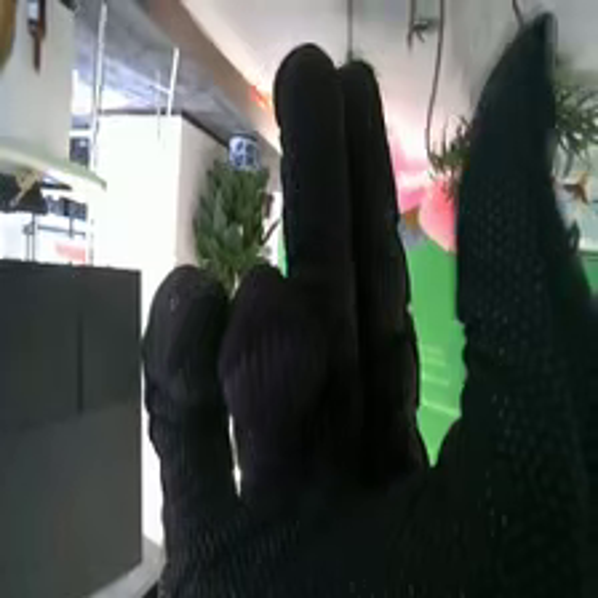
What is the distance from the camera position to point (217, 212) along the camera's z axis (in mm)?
2998

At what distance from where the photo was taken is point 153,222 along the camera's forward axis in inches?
108.13

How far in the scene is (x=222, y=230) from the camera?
3.004 metres

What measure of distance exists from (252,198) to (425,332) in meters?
2.175

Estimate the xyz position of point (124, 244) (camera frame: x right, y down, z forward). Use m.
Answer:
(-1.659, -0.278, 2.797)

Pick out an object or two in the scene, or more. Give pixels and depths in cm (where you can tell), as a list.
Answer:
- leafy plant [230,225]: 302.3 cm
- dark grey panel [68,415]
- blue-and-white pot [244,150]: 311.6 cm

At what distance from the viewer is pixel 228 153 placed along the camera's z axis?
3223 mm

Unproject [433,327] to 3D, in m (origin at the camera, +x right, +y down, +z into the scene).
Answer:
(0.542, 0.069, 1.238)

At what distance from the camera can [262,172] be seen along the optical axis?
3.195 m

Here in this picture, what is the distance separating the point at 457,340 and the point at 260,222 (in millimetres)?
2199

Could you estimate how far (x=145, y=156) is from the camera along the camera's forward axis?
2745 millimetres

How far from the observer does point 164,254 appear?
107.94 inches

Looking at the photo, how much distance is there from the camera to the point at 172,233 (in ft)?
8.933

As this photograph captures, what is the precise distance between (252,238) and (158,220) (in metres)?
0.863
